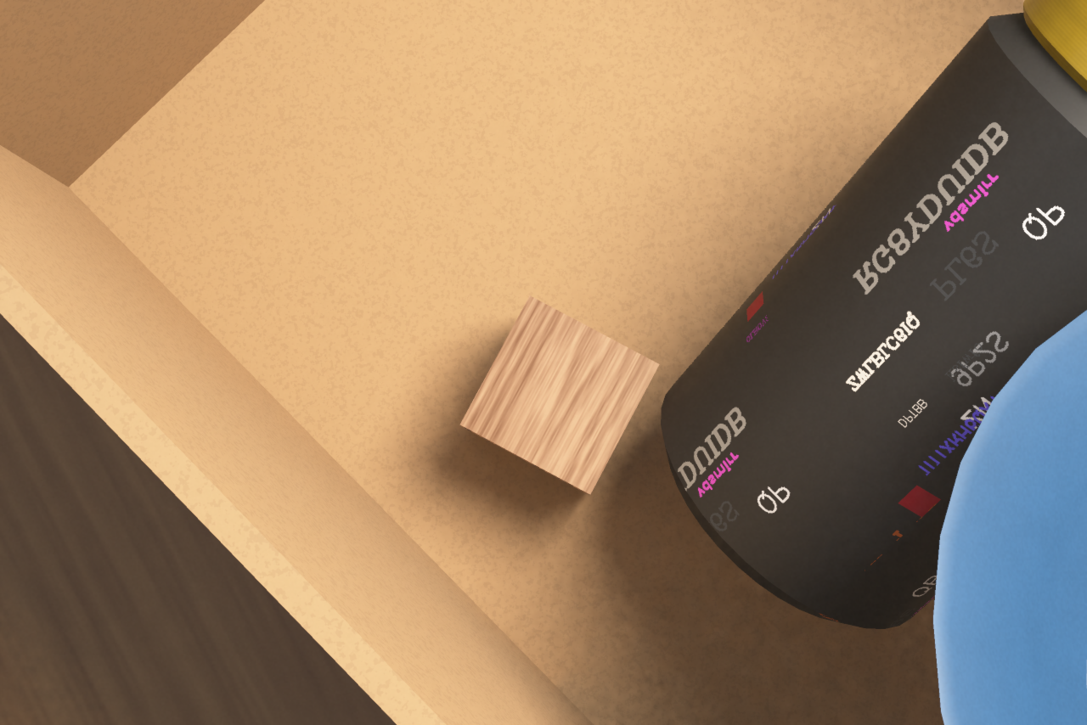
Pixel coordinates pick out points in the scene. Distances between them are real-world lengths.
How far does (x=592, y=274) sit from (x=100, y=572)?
161 millimetres

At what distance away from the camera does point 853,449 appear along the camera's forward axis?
11.64 inches

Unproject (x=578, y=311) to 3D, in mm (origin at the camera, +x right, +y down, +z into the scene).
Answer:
(10, -14, 389)

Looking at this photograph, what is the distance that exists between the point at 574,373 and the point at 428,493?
0.206ft

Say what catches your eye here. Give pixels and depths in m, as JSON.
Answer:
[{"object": "cube", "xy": [560, 395], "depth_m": 0.350}]

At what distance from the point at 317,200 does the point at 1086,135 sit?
0.213 metres

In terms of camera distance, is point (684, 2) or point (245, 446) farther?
point (684, 2)

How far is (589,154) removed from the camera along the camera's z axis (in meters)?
0.393

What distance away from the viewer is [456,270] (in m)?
0.390

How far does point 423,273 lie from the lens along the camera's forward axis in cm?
39.0

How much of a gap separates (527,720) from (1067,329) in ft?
0.434

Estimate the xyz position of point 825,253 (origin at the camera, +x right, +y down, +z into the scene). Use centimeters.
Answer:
(6.2, -2.4, 30.3)

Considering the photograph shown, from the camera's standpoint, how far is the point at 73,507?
0.388 meters

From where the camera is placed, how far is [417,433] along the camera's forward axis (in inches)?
15.21

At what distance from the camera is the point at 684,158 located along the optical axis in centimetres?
39.3

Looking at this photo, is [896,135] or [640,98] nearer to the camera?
[896,135]

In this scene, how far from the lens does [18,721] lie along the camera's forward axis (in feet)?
1.256

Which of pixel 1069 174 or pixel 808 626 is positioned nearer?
pixel 1069 174
